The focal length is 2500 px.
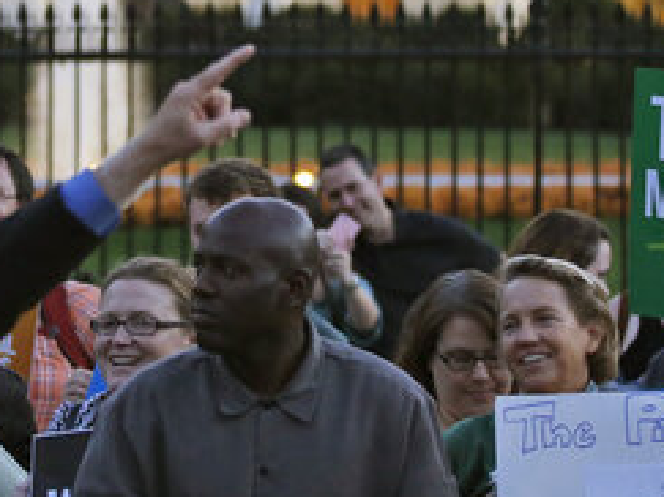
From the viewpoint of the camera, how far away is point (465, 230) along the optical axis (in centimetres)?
1010

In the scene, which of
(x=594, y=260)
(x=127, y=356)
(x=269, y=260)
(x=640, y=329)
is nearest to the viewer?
(x=269, y=260)

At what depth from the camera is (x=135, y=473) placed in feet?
15.8

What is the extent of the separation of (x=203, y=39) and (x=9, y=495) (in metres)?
8.43

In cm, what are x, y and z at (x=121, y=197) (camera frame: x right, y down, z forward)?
(-37, -9, 438)

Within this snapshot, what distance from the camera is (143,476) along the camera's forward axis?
4.82 metres

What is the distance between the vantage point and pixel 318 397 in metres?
4.83

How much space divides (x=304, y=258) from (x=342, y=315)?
364 cm

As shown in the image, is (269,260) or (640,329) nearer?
(269,260)

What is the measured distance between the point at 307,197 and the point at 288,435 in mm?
3625

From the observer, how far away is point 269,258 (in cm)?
477

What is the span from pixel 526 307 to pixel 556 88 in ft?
65.5

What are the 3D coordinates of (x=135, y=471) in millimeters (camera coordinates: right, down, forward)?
(-379, 430, 4823)

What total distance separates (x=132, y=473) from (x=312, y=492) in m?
0.35

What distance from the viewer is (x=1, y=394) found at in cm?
677

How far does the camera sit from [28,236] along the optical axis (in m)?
4.35

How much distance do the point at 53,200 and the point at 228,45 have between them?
8.60 m

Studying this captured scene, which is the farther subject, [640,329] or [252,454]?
[640,329]

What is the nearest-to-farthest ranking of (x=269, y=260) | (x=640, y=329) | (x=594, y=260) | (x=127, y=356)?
1. (x=269, y=260)
2. (x=127, y=356)
3. (x=594, y=260)
4. (x=640, y=329)

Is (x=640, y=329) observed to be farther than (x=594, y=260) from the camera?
Yes

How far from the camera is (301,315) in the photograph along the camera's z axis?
485 cm

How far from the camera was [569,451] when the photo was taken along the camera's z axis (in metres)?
5.05

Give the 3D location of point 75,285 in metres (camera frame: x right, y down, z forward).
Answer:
(-0.82, 0.12, 7.93)
